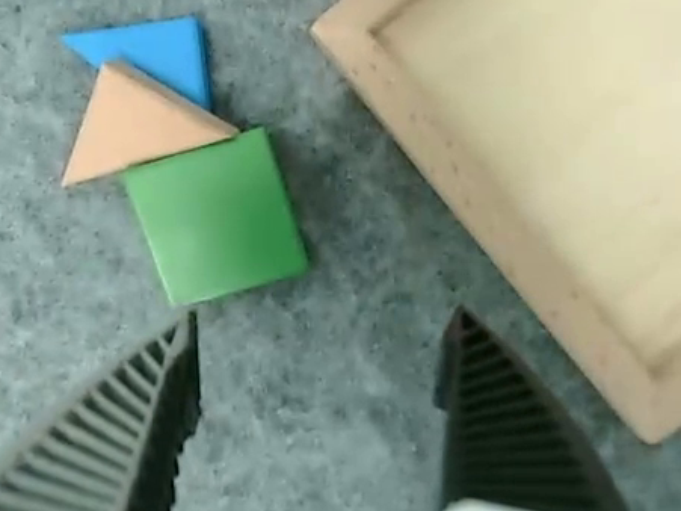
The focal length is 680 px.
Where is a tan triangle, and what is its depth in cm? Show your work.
Position in the image: (138, 121)
Edges: (121, 62), (150, 159)
Size in pixels = sqrt((150 - 121)^2 + (159 - 62)^2) = 101 px
Actual size ≈ 2.1 cm
Depth = focal length * actual size / size in pixels = 680 * 2.1 / 101 = 14.1 cm
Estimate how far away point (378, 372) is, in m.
0.151
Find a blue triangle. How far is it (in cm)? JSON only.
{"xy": [168, 49], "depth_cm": 15.0}
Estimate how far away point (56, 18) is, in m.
0.160
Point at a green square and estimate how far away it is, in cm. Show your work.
Position in the image: (215, 210)
Edges: (193, 151), (238, 289)
Size in pixels = sqrt((238 - 193)^2 + (289 - 151)^2) = 145 px
Actual size ≈ 3.1 cm
Depth = focal length * actual size / size in pixels = 680 * 3.1 / 145 = 14.5 cm
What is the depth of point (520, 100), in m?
0.145
